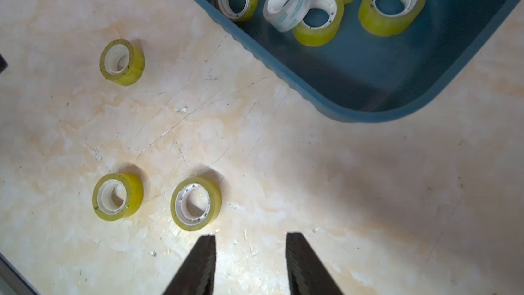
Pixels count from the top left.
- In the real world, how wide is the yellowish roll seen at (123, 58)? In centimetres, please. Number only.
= 5.3
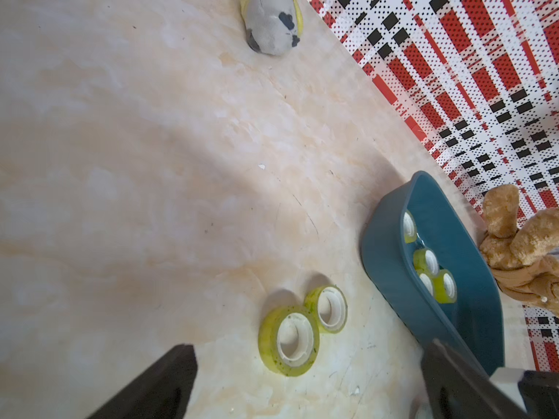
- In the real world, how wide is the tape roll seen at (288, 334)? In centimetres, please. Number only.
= 5.0
